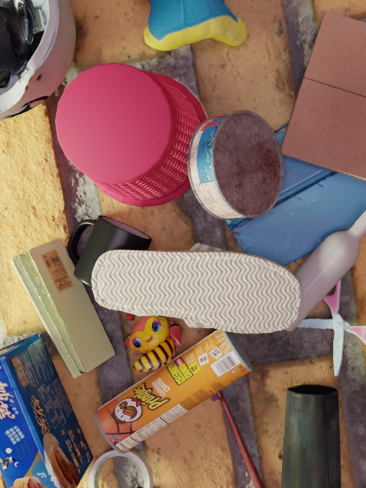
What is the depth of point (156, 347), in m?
0.95
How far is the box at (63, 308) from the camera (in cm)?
97.4
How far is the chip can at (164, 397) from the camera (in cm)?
97.7
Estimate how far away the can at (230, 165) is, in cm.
86.8
